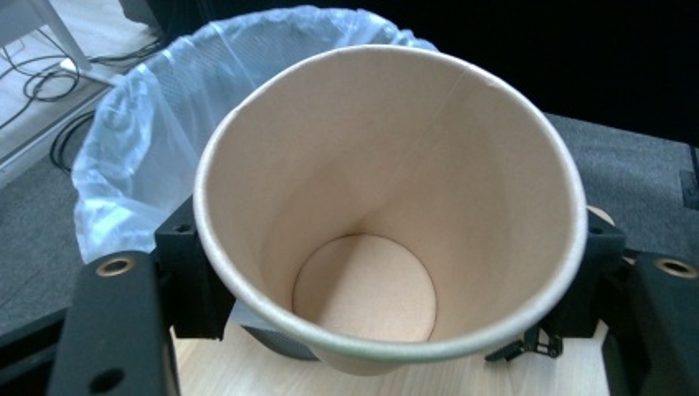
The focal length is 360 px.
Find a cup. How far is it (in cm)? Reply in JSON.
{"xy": [388, 198], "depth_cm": 14.5}
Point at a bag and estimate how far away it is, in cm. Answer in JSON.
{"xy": [140, 141], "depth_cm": 23.9}
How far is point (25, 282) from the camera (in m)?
1.13
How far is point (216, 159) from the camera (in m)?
0.08
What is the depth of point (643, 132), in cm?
123.8
